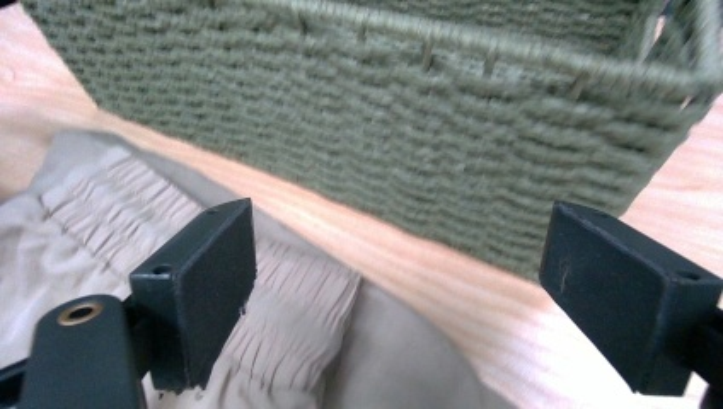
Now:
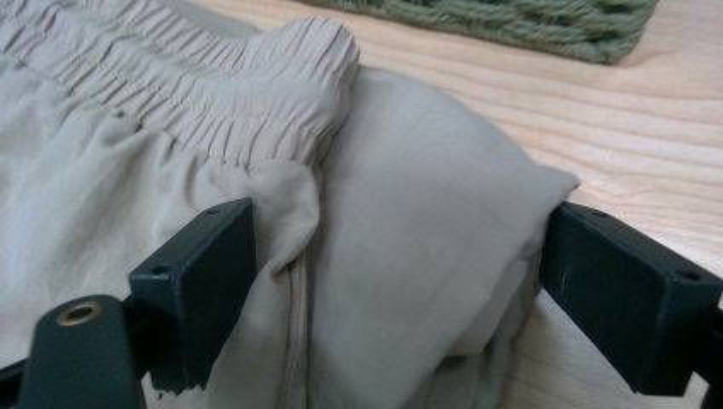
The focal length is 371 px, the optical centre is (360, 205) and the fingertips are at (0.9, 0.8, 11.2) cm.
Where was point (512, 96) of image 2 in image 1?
[478, 310]
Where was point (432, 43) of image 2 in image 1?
[420, 250]
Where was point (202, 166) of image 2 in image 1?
[234, 376]
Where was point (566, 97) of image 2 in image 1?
[519, 318]
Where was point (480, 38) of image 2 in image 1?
[458, 250]
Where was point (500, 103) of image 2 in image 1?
[468, 316]
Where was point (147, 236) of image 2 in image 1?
out of view
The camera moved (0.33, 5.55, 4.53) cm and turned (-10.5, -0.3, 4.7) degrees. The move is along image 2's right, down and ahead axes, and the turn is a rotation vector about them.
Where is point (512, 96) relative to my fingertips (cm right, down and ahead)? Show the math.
Same point in image 1: (478, 310)
Lens distortion: small
Corrected for the turn = (478, 310) rotated by (10.5, 0.3, -4.7) degrees = (482, 230)
Shift in y = 230 - 96 = 134 px
Pixels from centre = 230 - 205 = 25 px
Depth = (focal length * move down - pixels from centre * move ahead) / shift = (371 * 5.55 - 25 * 4.53) / 134 = (2059.05 - 113.25) / 134 = 1945.8 / 134 = 14.5 cm
Right of the camera = (x - centre x) * depth / focal length = (512 - 360) * 14.5 / 371 = 5.9 cm
Down from the camera = (y - centre y) * depth / focal length = (96 - 205) * 14.5 / 371 = -4.3 cm
Offset = (right, down, depth) - fingertips = (5.9, -4.3, 14.5) - (0.9, 0.8, 11.2) = (5.0, -5.1, 3.3) cm
Between the fingers? no
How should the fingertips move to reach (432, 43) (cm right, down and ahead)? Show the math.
Same point in image 1: (420, 250)
Lens distortion: small
Corrected for the turn = (420, 250) rotated by (10.5, 0.3, -4.7) degrees = (422, 177)
Shift in y = 177 - 43 = 134 px
Pixels from centre = 177 - 205 = -28 px
Depth = (focal length * move down - pixels from centre * move ahead) / shift = (371 * 5.55 - (-28) * 4.53) / 134 = (2059.05 - (-126.84)) / 134 = 2185.89 / 134 = 16.3 cm
Right of the camera = (x - centre x) * depth / focal length = (432 - 360) * 16.3 / 371 = 3.2 cm
Down from the camera = (y - centre y) * depth / focal length = (43 - 205) * 16.3 / 371 = -7.1 cm
Offset = (right, down, depth) - fingertips = (3.2, -7.1, 16.3) - (0.9, 0.8, 11.2) = (2.3, -7.9, 5.1) cm
Between the fingers? no
